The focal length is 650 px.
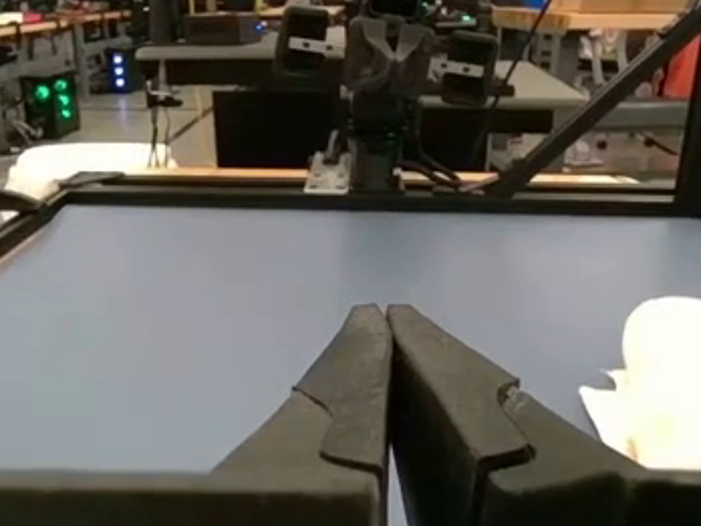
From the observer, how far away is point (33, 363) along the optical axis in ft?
1.559

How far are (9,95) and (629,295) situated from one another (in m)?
4.893

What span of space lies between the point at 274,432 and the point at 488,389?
0.025 m

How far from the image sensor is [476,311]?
55.8cm

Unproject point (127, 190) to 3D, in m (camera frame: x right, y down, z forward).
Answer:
(-0.286, -0.093, 0.823)

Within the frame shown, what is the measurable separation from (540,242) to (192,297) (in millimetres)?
369

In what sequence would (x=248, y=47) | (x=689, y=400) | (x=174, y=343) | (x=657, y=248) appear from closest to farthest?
(x=689, y=400) < (x=174, y=343) < (x=657, y=248) < (x=248, y=47)

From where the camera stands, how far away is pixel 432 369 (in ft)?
0.270

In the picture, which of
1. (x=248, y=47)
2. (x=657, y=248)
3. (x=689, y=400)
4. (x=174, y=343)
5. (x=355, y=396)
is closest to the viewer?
(x=355, y=396)

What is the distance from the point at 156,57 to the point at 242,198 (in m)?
0.540

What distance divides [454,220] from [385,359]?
69.2 centimetres

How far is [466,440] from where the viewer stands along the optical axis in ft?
0.215

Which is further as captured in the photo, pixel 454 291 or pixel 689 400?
pixel 454 291

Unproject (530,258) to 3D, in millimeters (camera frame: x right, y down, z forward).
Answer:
(180, -5, 661)

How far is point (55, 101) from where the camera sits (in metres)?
4.447

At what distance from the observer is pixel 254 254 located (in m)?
0.673

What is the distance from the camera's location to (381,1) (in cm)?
59.2

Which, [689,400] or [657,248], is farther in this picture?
[657,248]

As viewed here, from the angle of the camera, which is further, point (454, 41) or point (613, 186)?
point (613, 186)

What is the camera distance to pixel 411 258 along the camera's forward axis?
2.169 ft

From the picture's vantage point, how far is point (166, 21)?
1.193 metres

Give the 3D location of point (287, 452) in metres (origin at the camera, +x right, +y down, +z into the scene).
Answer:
(-0.006, 0.018, 0.062)

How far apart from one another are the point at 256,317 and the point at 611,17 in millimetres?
2126
